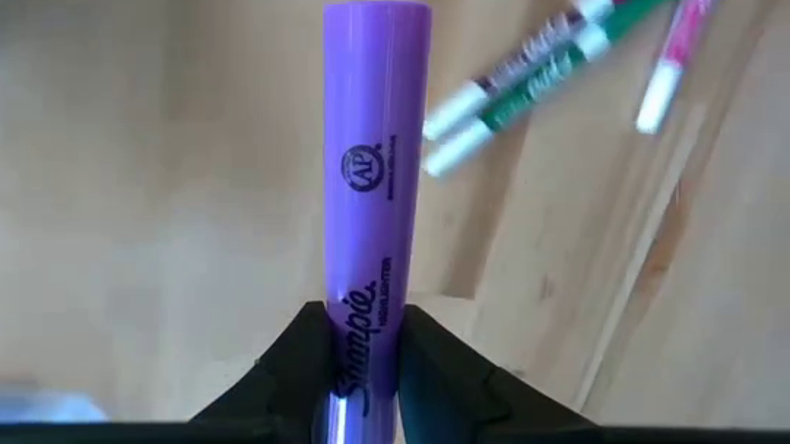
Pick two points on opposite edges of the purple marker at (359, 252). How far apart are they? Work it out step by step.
True span ~ 1.6 cm
Edges: (324, 252), (410, 253)
Span in pixels = sqrt((410 - 324)**2 + (253 - 252)**2) = 86 px
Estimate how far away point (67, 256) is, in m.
0.204
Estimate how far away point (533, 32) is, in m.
0.200
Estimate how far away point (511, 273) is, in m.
0.235
